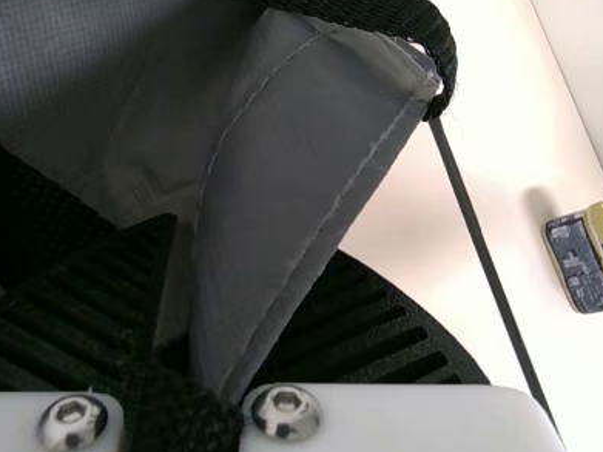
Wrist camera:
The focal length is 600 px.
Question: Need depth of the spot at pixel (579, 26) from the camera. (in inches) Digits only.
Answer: 29.0

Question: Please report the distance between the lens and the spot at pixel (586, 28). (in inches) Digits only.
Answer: 28.8

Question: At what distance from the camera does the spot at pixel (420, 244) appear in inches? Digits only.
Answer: 18.9

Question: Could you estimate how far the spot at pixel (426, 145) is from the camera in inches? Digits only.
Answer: 20.6

